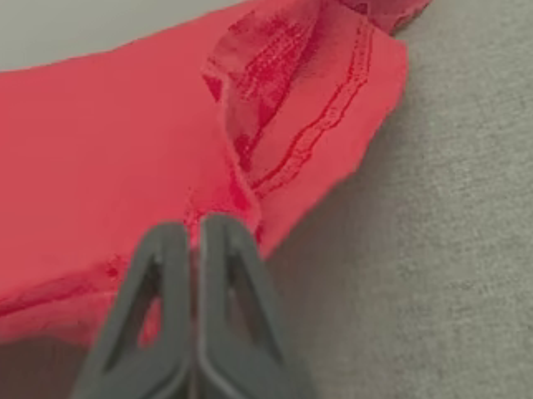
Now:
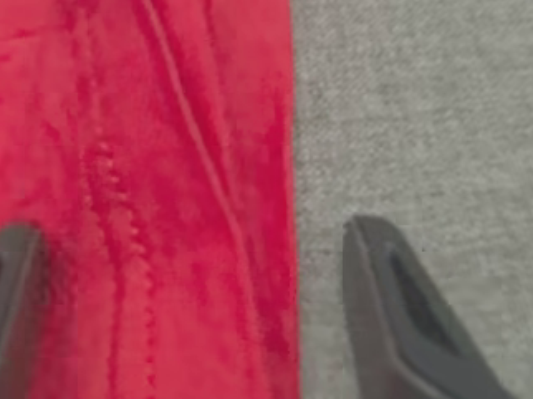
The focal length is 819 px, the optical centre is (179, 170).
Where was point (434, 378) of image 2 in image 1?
on the gripper
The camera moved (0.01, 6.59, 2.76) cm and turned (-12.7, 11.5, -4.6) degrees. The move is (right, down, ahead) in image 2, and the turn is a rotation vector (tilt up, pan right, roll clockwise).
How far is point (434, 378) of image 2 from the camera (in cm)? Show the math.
Same point in image 1: it moves with the camera, so can't triangulate
Depth ~ 7.7 cm
